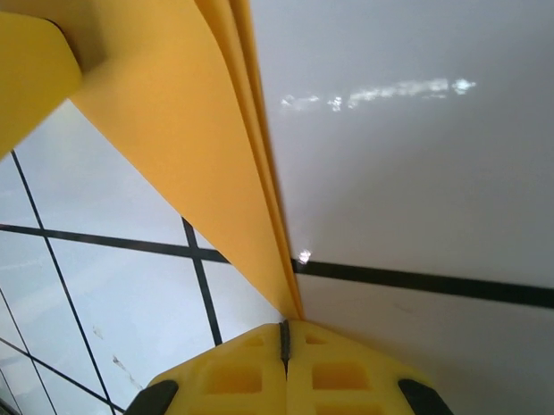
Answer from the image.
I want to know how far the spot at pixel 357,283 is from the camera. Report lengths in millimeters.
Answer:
77
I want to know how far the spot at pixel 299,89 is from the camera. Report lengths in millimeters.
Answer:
70
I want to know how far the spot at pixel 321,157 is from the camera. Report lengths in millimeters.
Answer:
72
